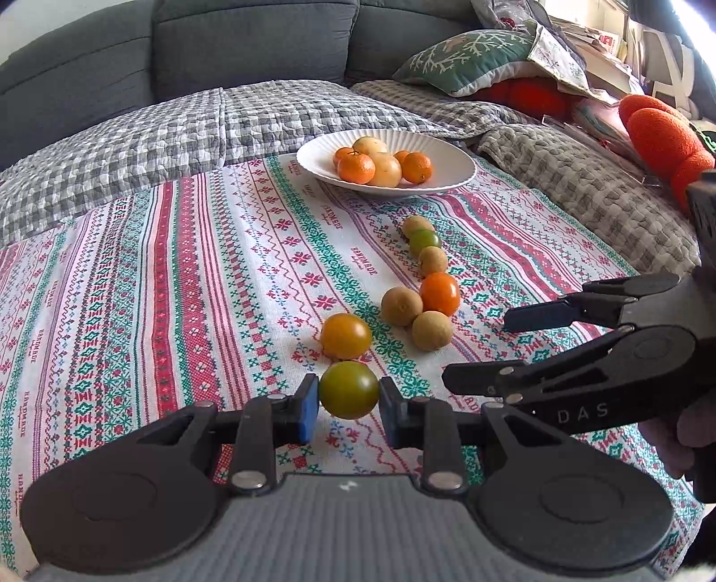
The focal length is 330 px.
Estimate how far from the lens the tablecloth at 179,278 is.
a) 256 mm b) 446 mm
a
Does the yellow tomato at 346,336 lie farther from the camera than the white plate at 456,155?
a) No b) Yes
a
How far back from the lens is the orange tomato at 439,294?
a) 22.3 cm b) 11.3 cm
a
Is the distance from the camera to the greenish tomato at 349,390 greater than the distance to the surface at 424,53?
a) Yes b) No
b
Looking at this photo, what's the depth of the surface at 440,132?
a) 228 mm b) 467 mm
b
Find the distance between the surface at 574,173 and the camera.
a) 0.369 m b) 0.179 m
a
